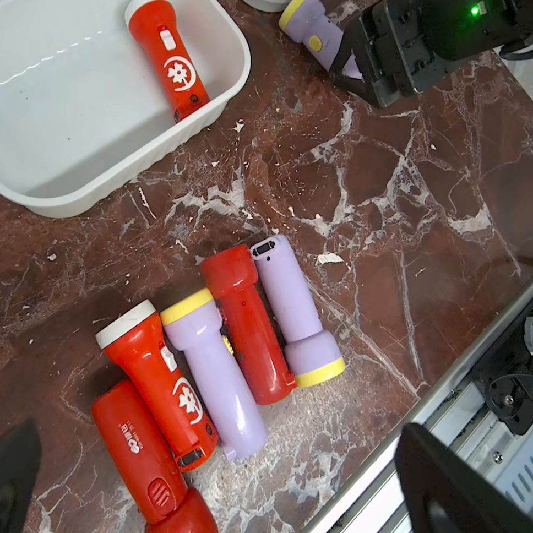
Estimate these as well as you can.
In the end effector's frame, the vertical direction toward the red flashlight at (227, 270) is down.
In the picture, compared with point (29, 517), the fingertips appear higher.
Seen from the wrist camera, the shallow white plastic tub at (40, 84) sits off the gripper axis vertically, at 48 millimeters up.
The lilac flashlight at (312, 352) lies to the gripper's right.
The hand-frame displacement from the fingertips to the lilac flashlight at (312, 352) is 79 millimeters right, 129 millimeters down and 165 millimeters forward.
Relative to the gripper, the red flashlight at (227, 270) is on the right.
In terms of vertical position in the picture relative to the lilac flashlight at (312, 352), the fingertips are further down.
